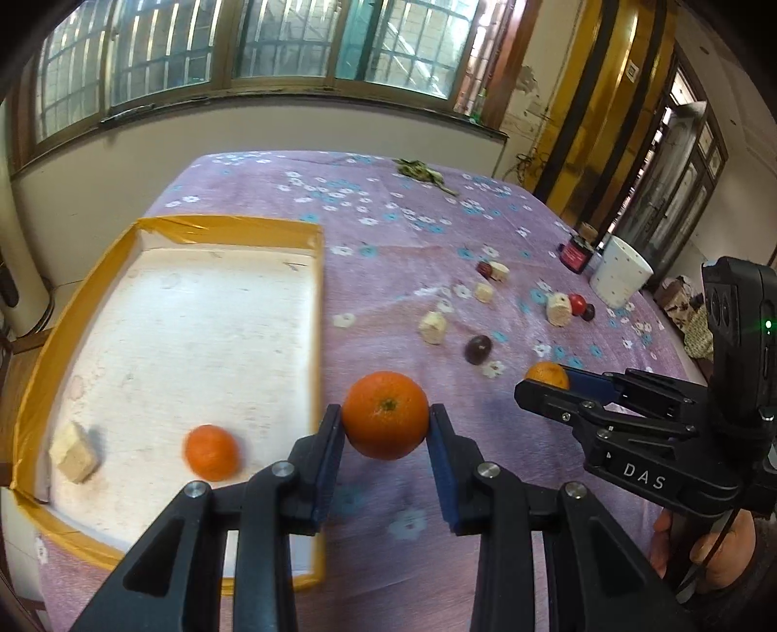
The estimated width of the round orange tangerine seen at (386, 415) is 33 millimetres.
Between the round orange tangerine seen at (386, 415) and the purple flowered tablecloth seen at (389, 218), the nearer to the camera turns out to be the round orange tangerine.
The vector from the white dotted mug seen at (620, 277) to the red label seen at (577, 253) has a length of 95 millimetres.
From the camera's viewpoint, the farther of the red label seen at (577, 253) and the white dotted mug seen at (620, 277) is the red label.
